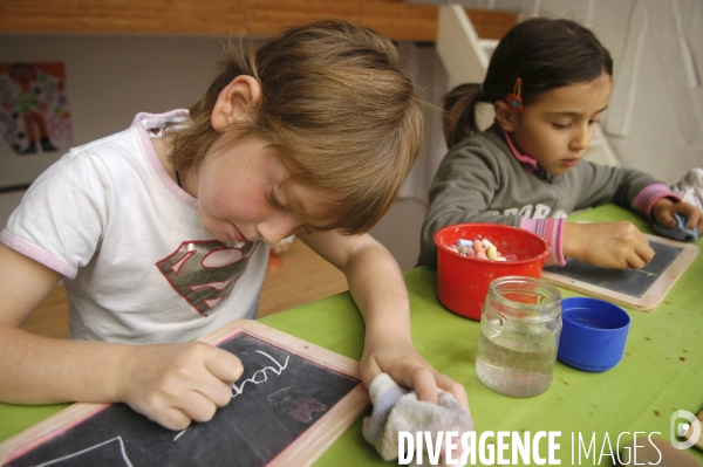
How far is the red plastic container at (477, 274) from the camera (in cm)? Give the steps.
Endpoints: (436, 257), (548, 257)
True span ~ 14.5 cm
Span in the image = 548 - 436 = 112 px
Focal length ~ 500 px
Depth = focal length * true span / span in the image = 500 * 14.5 / 112 = 64.7 cm
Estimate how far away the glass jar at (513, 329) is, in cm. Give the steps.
Endpoints: (519, 276), (519, 398)
True span ~ 12.4 cm
Span in the image = 398 - 276 = 122 px
Depth = focal length * true span / span in the image = 500 * 12.4 / 122 = 50.8 cm
